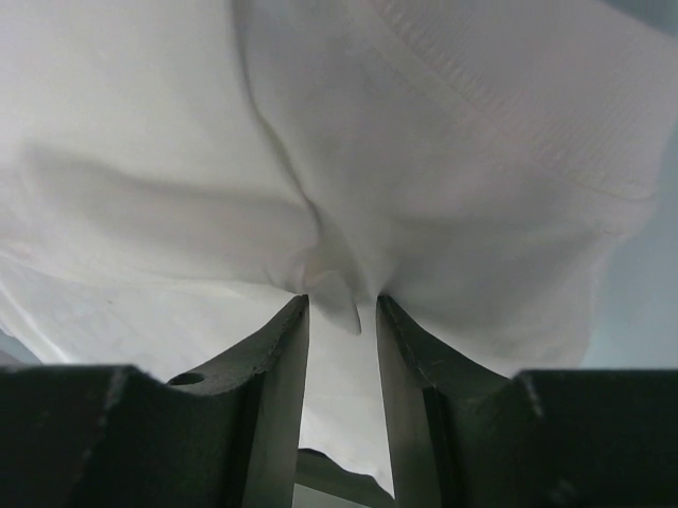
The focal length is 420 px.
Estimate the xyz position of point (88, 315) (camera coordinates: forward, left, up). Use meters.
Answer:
(0.327, 0.188, -0.041)

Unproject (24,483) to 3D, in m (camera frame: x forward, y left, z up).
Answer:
(0.033, 0.023, -0.017)

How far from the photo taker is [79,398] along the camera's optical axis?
3.5 cm

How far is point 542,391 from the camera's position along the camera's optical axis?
0.034 metres

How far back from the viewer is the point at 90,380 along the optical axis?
0.035m

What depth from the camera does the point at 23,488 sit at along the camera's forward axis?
0.033m

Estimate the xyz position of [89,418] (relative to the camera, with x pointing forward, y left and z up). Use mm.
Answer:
(35, 20, -13)

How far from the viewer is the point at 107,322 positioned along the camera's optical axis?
318 mm

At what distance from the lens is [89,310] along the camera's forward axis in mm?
317

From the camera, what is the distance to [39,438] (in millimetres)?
34

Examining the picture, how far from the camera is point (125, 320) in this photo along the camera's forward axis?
11.63 inches

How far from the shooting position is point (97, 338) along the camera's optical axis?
1.178 ft
